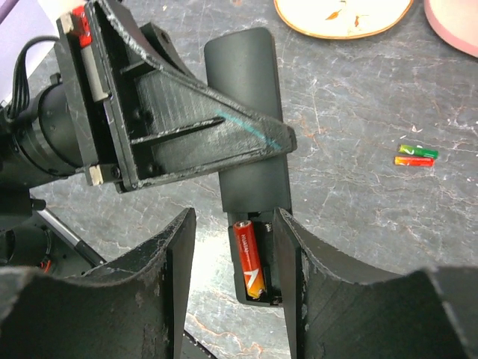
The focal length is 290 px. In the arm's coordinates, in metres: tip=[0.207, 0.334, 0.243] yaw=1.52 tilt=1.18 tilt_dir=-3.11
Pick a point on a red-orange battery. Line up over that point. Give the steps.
Red-orange battery: at (243, 228)
Going straight down, the gripper lands at: (237, 219)
Error right in the picture ≈ 0.004 m
Error up in the picture ≈ -0.005 m
Picture right, in the arm's axes = (cos(yaw), sin(yaw)) = (cos(1.52), sin(1.52)) = (0.051, 0.999)
Picture up, in the arm's axes = (-sin(yaw), cos(yaw)) = (-0.999, 0.051)
Move = error right × picture right + error up × picture up = 0.004 × (0.051, 0.999) + (-0.005) × (-0.999, 0.051) = (0.005, 0.004) m
New position = tip + move = (0.207, 0.334) + (0.005, 0.004) = (0.212, 0.338) m
Length of the move = √(0.005² + 0.004²) = 0.006 m
Lined up before the move (within 0.02 m)? 0.006 < 0.02, so yes
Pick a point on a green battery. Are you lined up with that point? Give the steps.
Green battery: at (417, 151)
Going straight down, the gripper lands at: (237, 219)
Error right in the picture ≈ 0.185 m
Error up in the picture ≈ 0.107 m
Picture right, in the arm's axes = (cos(yaw), sin(yaw)) = (cos(1.52), sin(1.52)) = (0.051, 0.999)
Picture up, in the arm's axes = (-sin(yaw), cos(yaw)) = (-0.999, 0.051)
Move = error right × picture right + error up × picture up = 0.185 × (0.051, 0.999) + 0.107 × (-0.999, 0.051) = (-0.097, 0.190) m
New position = tip + move = (0.207, 0.334) + (-0.097, 0.190) = (0.110, 0.524) m
Length of the move = √((-0.097)² + 0.190²) = 0.213 m
Lined up (within 0.02 m)? 0.213 ≥ 0.02, so no
